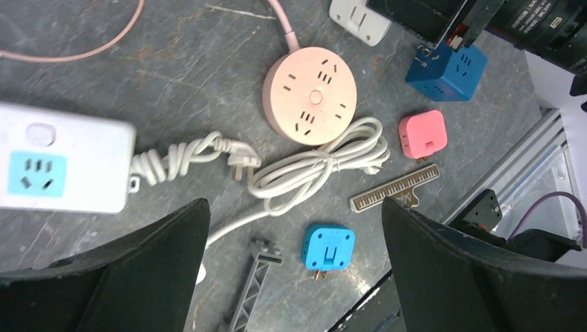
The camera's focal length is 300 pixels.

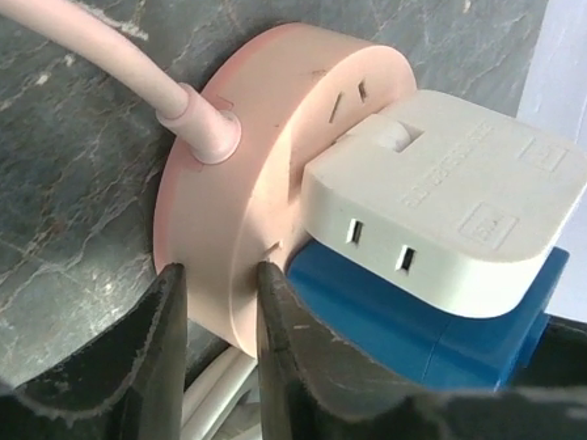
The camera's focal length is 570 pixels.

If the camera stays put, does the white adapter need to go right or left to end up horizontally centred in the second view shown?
Left
